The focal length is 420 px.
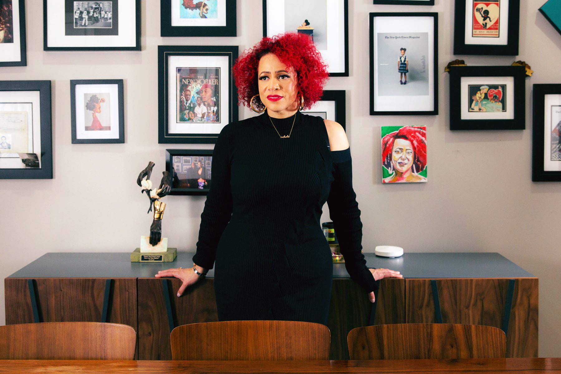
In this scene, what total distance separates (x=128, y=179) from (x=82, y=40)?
2.48 ft

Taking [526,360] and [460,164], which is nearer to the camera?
[526,360]

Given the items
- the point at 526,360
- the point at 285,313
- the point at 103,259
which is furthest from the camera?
the point at 103,259

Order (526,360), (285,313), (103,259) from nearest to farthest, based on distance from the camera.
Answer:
(526,360) → (285,313) → (103,259)

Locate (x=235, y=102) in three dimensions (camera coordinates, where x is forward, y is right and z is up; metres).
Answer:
(2.18, -0.23, 0.44)

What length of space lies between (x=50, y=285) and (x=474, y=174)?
210cm

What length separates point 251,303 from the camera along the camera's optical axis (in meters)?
1.45

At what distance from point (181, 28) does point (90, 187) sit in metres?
0.96

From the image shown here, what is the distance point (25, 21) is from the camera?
2.18 metres

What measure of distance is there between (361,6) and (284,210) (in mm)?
1332

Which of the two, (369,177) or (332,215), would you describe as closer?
(332,215)

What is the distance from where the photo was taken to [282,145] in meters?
1.47

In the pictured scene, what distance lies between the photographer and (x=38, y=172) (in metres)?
2.18

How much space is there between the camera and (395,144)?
2195 millimetres

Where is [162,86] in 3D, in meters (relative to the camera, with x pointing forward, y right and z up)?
(2.17, -0.61, 0.52)

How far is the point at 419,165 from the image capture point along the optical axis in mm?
2207

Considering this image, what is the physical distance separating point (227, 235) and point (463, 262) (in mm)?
1190

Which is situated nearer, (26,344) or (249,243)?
(26,344)

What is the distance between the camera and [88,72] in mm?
2186

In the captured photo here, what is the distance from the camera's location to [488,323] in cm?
176

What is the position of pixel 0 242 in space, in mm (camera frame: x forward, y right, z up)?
(2227, -1484, -297)

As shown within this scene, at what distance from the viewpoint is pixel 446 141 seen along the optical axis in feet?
7.26

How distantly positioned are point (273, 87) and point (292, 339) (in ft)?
2.87
